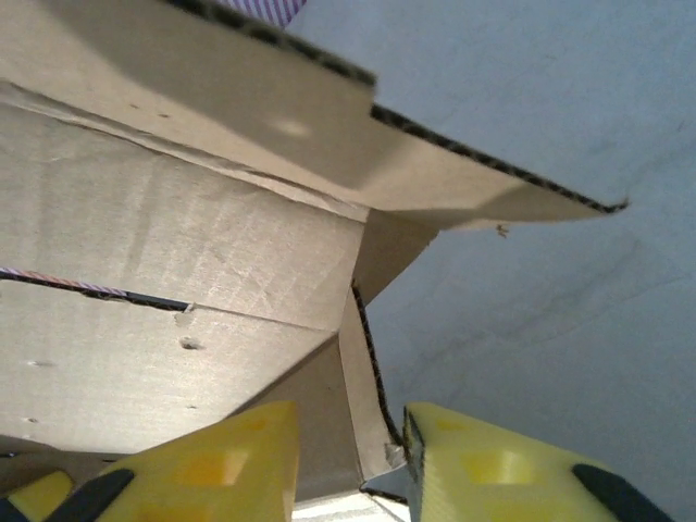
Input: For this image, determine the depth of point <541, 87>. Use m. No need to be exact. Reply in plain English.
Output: Seen from the camera, point <541, 87> lies at a depth of 0.24 m.
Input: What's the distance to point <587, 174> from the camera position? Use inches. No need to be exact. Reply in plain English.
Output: Looking through the camera, point <587, 174> is about 9 in away.
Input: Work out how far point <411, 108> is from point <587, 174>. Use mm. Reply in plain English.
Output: The estimated distance from point <587, 174> to point <411, 108> is 135 mm.
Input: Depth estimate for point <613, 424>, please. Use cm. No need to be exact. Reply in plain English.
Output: From the viewpoint of this photo, point <613, 424> is 22 cm away.
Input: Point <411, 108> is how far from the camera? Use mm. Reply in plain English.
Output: From the viewpoint of this photo, point <411, 108> is 312 mm away.
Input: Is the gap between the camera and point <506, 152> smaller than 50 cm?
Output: Yes.
